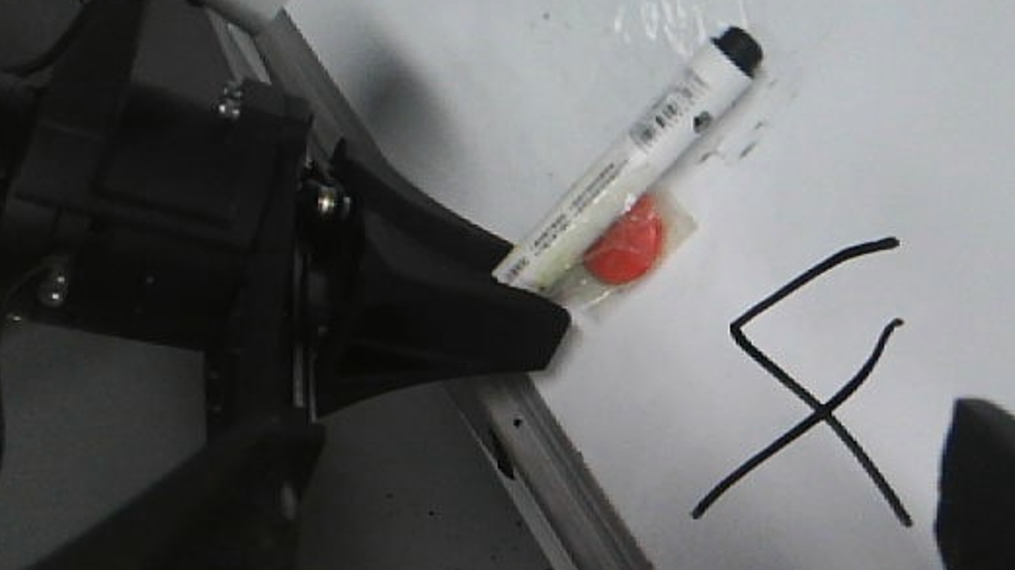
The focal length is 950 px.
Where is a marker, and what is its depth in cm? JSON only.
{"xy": [717, 77], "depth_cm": 26.4}
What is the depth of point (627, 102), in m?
0.29
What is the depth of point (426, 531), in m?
1.16
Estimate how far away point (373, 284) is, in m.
0.23
